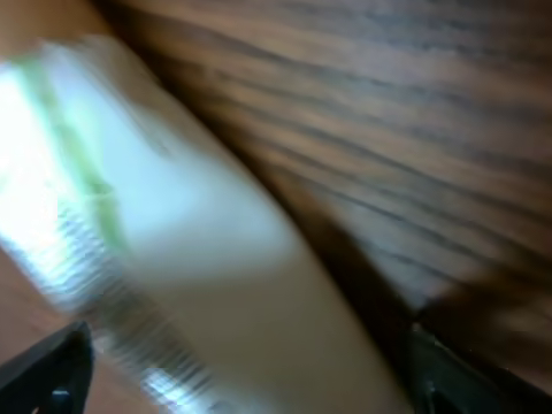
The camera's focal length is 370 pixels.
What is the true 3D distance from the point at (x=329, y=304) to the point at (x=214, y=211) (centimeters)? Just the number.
3.6

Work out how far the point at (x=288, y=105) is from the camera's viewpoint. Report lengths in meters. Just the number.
0.088

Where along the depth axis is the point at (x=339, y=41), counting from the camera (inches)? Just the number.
3.0

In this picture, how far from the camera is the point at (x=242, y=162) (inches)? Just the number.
3.9

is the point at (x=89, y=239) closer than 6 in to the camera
yes

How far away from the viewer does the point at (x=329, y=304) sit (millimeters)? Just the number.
91

